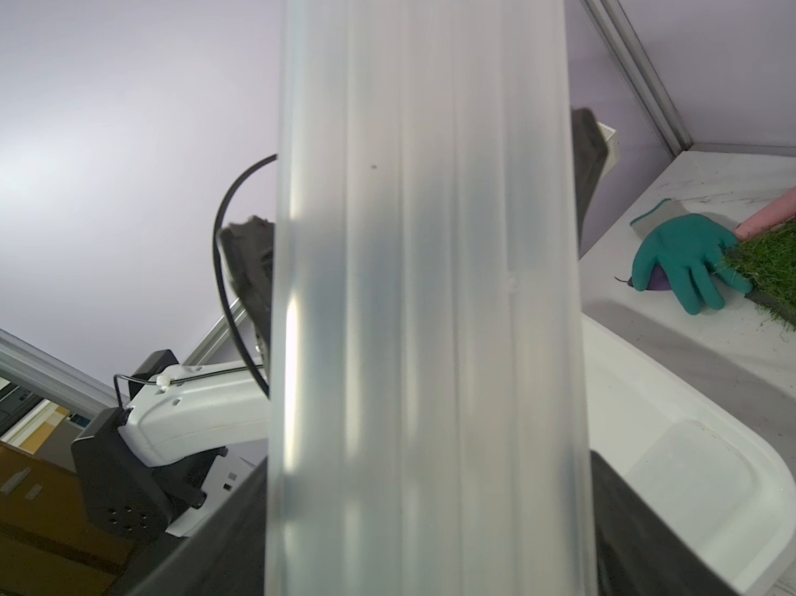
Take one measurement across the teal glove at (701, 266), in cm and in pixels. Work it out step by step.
Physical size ≈ 15.1 cm
Edges: (643, 240), (751, 289)
Apparent size = √((751 - 643)² + (289 - 240)²) = 119 px
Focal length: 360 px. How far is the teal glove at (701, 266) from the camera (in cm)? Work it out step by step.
Distance from the camera = focal length × physical size / apparent size = 360 × 15.1 / 119 = 45.7 cm
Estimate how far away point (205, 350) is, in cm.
63.1
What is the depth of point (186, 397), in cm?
28.0
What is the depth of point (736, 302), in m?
0.426
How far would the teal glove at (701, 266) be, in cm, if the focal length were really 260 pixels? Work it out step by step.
Distance from the camera = focal length × physical size / apparent size = 260 × 15.1 / 119 = 33.0 cm
